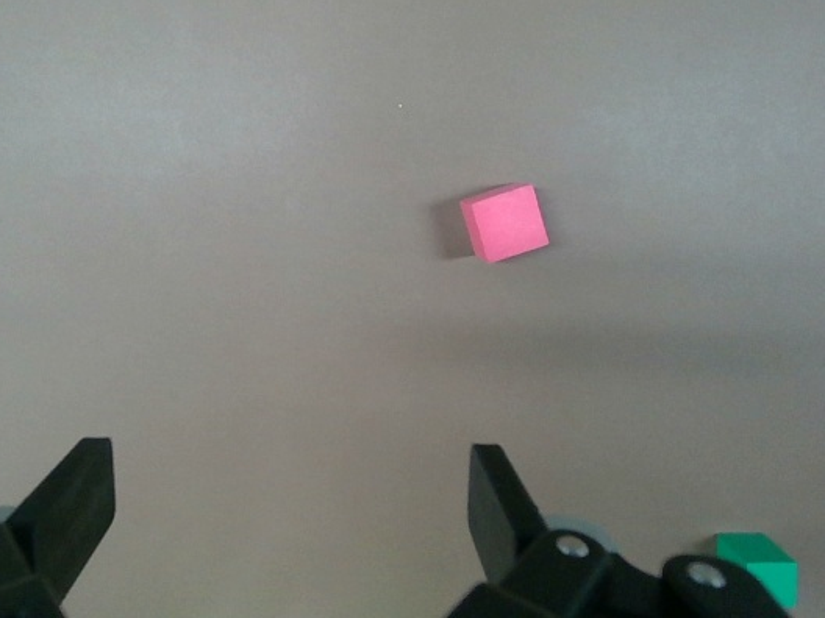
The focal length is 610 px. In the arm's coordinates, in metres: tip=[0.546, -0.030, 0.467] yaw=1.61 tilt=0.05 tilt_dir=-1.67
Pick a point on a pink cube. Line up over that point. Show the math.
Pink cube: pixel (503, 219)
Where the gripper would land: (343, 272)
Gap right in the image: about 0.152 m
Gap up in the image: about 0.054 m
Image right, in the arm's axes = (cos(yaw), sin(yaw)) = (cos(1.61), sin(1.61)) = (-0.039, 0.999)
Image up, in the arm's axes = (-sin(yaw), cos(yaw)) = (-0.999, -0.039)
Move = gap right * image right + gap up * image up = 0.152 * (-0.039, 0.999) + 0.054 * (-0.999, -0.039) = (-0.060, 0.150) m
New position = tip + move = (0.546, -0.030) + (-0.060, 0.150) = (0.486, 0.120) m
Distance to move = sqrt((-0.060)^2 + 0.150^2) = 0.162 m
Already lined up (within 0.02 m)? 0.162 >= 0.02, so no
